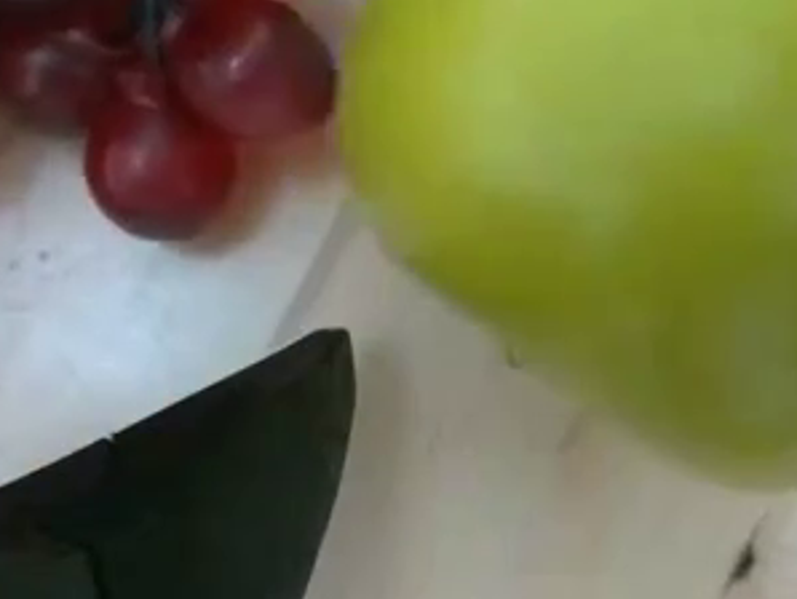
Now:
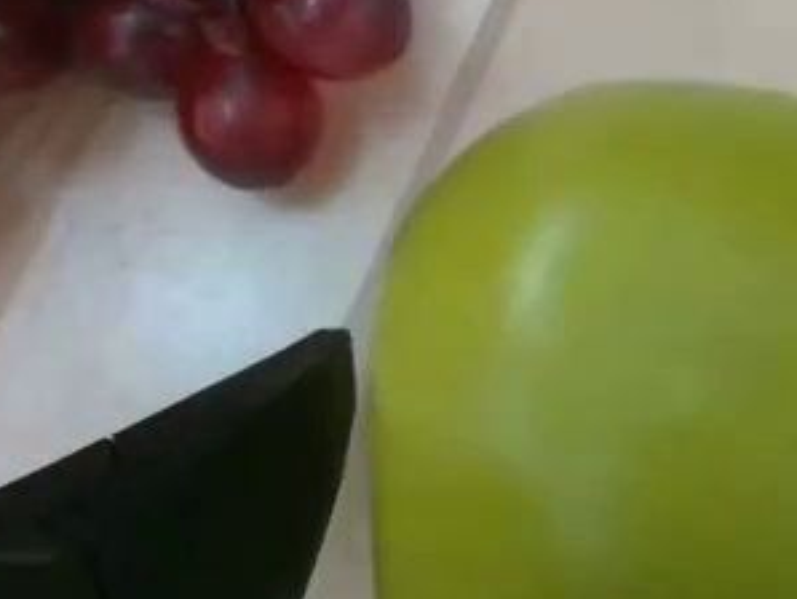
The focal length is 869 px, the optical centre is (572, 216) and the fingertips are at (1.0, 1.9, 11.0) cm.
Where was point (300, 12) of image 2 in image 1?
[222, 72]
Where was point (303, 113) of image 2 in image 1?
[217, 167]
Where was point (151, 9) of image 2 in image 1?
[64, 50]
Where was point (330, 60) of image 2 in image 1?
[248, 122]
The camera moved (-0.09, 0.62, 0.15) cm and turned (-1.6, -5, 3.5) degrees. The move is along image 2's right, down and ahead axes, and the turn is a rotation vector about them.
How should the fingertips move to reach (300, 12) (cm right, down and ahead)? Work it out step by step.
Match in image 1: (222, 72)
Lens distortion: small
Corrected for the turn = (222, 72) rotated by (1.6, 5, -3.5) degrees = (297, 71)
Shift in y = 71 − 12 = 59 px
Pixels from centre = 71 − 216 = -145 px
Depth = (focal length × move down − pixels from centre × move ahead) ÷ shift = (869 × 0.62 − (-145) × 0.15) ÷ 59 = (538.78 − (-21.75)) ÷ 59 = 560.53 ÷ 59 = 9.5 cm
Right of the camera = (x − centre x) × depth ÷ focal length = (300 − 572) × 9.5 ÷ 869 = -3.0 cm
Down from the camera = (y − centre y) × depth ÷ focal length = (12 − 216) × 9.5 ÷ 869 = -2.2 cm
Offset = (right, down, depth) − fingertips = (-3.0, -2.2, 9.5) − (1.0, 1.9, 11.0) = (-4.0, -4.1, -1.5) cm
Between the fingers? no
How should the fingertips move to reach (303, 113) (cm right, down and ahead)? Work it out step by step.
Match in image 1: (217, 167)
Lens distortion: small
Corrected for the turn = (217, 167) rotated by (1.6, 5, -3.5) degrees = (299, 163)
Shift in y = 163 − 113 = 50 px
Pixels from centre = 163 − 216 = -53 px
Depth = (focal length × move down − pixels from centre × move ahead) ÷ shift = (869 × 0.62 − (-53) × 0.15) ÷ 50 = (538.78 − (-7.95)) ÷ 50 = 546.73 ÷ 50 = 10.9 cm
Right of the camera = (x − centre x) × depth ÷ focal length = (303 − 572) × 10.9 ÷ 869 = -3.4 cm
Down from the camera = (y − centre y) × depth ÷ focal length = (113 − 216) × 10.9 ÷ 869 = -1.3 cm
Offset = (right, down, depth) − fingertips = (-3.4, -1.3, 10.9) − (1.0, 1.9, 11.0) = (-4.4, -3.2, -0.1) cm
Between the fingers? no
